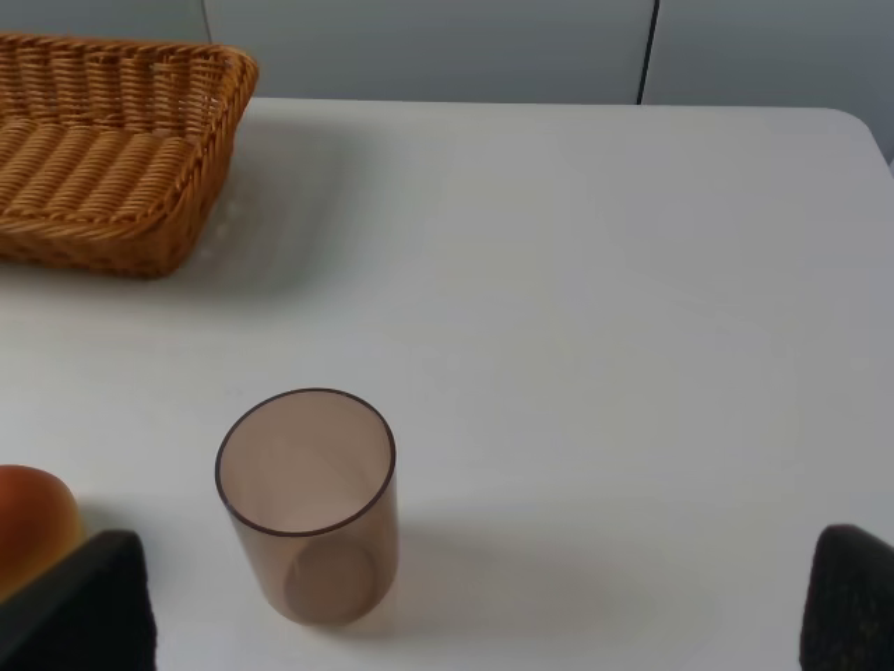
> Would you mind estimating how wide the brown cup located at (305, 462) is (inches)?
2.5 in
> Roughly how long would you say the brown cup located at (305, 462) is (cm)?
10.5 cm
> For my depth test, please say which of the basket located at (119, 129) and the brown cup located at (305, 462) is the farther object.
The basket
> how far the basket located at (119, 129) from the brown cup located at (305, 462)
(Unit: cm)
35.9 cm
